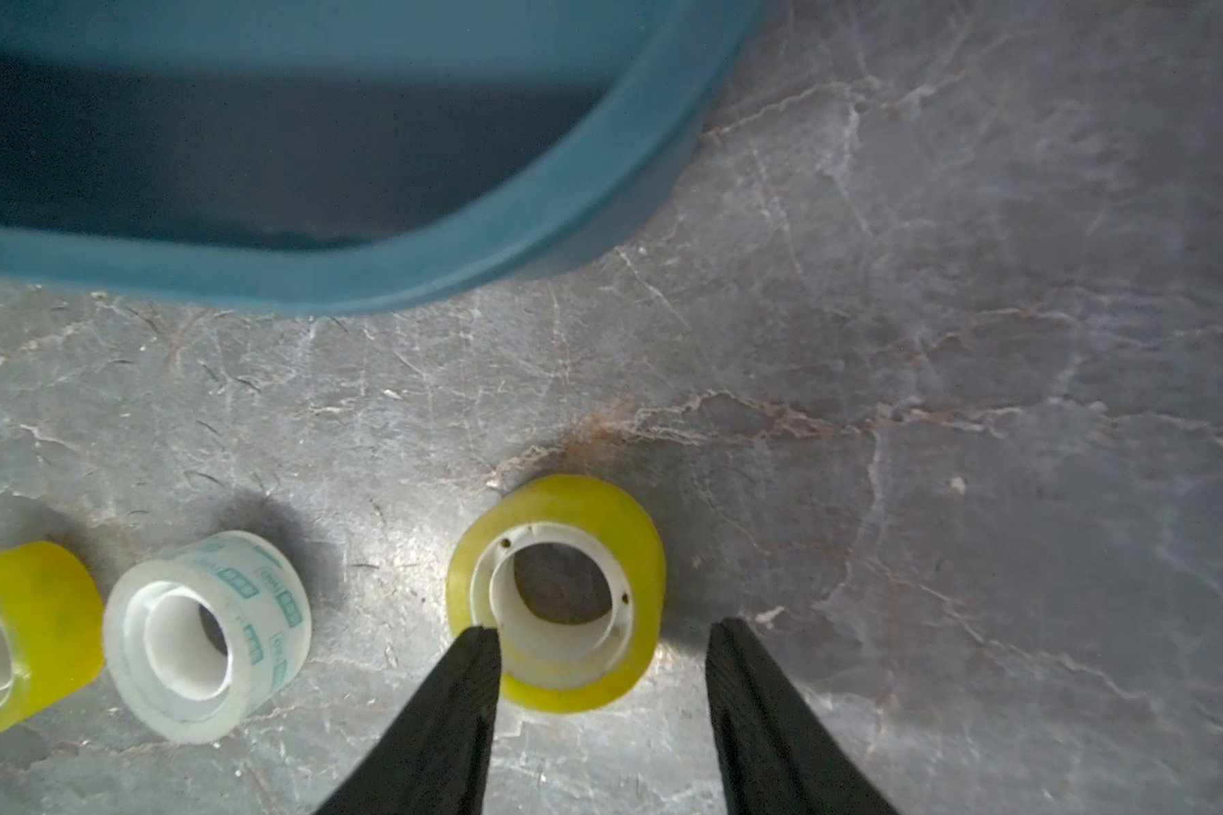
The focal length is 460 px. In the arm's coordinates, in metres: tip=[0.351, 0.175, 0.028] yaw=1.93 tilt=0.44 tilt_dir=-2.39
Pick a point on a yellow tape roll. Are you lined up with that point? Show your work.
Yellow tape roll: pixel (569, 667)
Going straight down, the gripper lands at: (606, 664)
Error right in the picture ≈ -0.008 m
Error up in the picture ≈ -0.002 m
Picture right, in the arm's axes = (cos(yaw), sin(yaw)) = (cos(1.93), sin(1.93)) = (-0.352, 0.936)
Picture up, in the arm's axes = (-sin(yaw), cos(yaw)) = (-0.936, -0.352)
Move = error right · picture right + error up · picture up = -0.008 · (-0.352, 0.936) + (-0.002) · (-0.936, -0.352) = (0.005, -0.007) m
Target = tip + move = (0.351, 0.175) + (0.005, -0.007) = (0.356, 0.168) m
Length of the move = √(0.005² + (-0.007)²) = 0.009 m
Lined up (within 0.02 m)? 0.009 < 0.02, so yes
